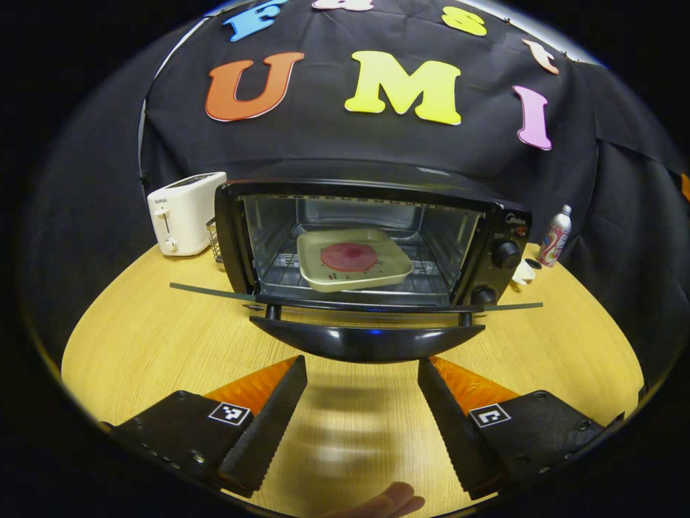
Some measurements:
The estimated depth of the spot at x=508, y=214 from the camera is 18.5 centimeters.
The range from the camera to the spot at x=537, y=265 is 42.3 centimeters.
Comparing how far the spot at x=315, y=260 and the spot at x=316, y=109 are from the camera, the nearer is the spot at x=315, y=260.
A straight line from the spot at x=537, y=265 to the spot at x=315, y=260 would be 52.8 centimeters long.
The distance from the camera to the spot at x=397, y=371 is 22.5 centimeters.
